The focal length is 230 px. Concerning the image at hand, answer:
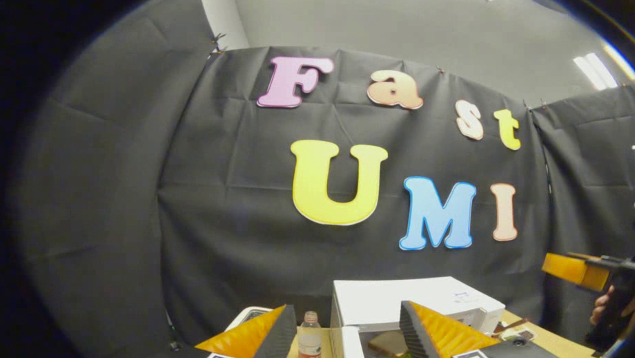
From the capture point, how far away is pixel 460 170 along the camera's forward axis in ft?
2.643

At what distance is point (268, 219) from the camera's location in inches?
28.13

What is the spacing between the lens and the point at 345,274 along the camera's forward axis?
699 mm

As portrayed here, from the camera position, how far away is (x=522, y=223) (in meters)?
0.731

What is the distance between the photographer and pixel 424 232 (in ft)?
2.466

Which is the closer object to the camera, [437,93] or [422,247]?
[422,247]

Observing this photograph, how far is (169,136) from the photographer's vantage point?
0.692 m

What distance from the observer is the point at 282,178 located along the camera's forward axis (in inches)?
29.69

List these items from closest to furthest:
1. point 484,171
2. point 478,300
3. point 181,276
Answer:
point 478,300 → point 181,276 → point 484,171

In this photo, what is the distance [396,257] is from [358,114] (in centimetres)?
64.8

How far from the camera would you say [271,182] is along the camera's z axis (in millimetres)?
747

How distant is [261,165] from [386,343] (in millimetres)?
761

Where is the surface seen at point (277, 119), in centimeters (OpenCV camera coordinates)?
(-15.6, -26.2, 81.4)

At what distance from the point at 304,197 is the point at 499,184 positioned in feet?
2.985

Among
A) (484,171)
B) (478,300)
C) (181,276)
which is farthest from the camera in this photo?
(484,171)

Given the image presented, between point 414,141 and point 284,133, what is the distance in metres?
0.514

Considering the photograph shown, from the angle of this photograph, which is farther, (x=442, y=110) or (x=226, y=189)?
(x=442, y=110)

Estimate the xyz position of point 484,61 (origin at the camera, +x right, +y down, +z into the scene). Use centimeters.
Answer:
(150.5, -140.2, 137.7)

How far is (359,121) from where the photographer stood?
2.746ft

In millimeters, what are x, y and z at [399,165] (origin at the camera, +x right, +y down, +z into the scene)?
(310, -64, 803)

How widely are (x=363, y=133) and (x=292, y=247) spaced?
1.780 feet

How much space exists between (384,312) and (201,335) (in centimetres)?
77.1

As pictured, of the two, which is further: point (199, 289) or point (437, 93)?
point (437, 93)
